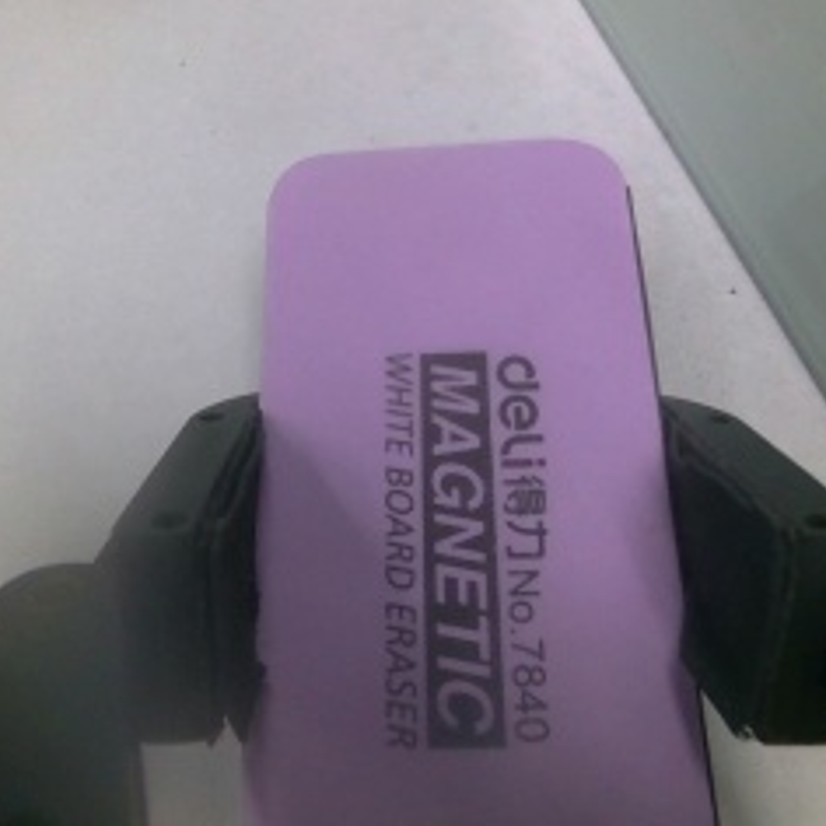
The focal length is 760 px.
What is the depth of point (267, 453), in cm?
8.7
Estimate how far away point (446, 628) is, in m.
0.08
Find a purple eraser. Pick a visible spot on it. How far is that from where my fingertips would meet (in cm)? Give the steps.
Where the fingertips would meet: pixel (447, 449), depth ≈ 11.2 cm
Purple eraser: pixel (477, 698), depth ≈ 7.5 cm
Forward = object depth − fingertip depth = 7.5 − 11.2 = -3.7 cm
Right of the fingertips ≈ 0.0 cm
Down from the fingertips ≈ 2.2 cm
Straight-line distance = √(forward² + right² + down²) = √((-3.7)² + 0.0² + 2.2²) = 4.3 cm
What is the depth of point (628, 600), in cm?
7.8
